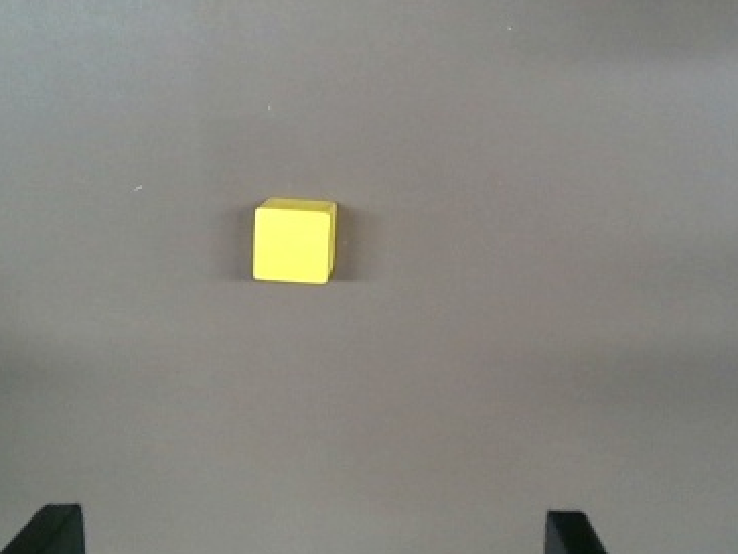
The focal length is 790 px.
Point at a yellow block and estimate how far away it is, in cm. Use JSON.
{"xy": [294, 242], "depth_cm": 51.7}
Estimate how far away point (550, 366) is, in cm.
58.3
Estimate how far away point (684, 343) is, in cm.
57.5
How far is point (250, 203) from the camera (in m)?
0.565
